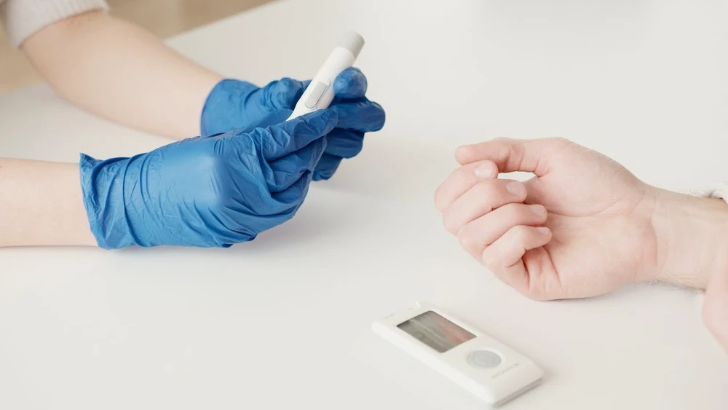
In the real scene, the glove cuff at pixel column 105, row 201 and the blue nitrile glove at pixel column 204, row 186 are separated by seven centimetres, point to point.
